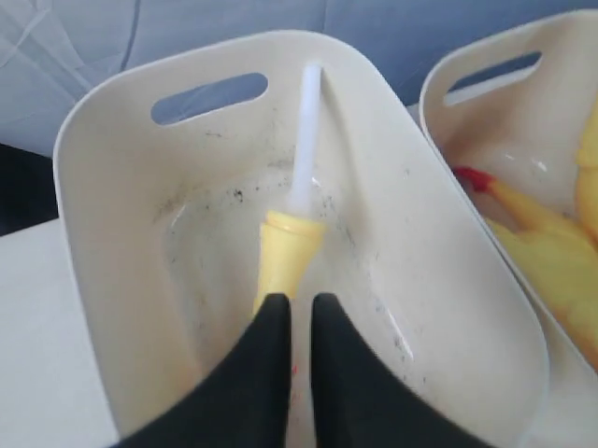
what is distance of the spot at (277,232) to the camera
I need it in inches. Round it. Number only.
Answer: 11
Between the spot at (553,217) and the spot at (165,14), which is at greater depth?
Answer: spot at (165,14)
Tell me the distance from the camera to the spot at (78,268). I need it in inches. Round it. Number only.
Answer: 8
What's the camera depth reading for the spot at (535,179) in inches? Round it. Number only.
Answer: 15
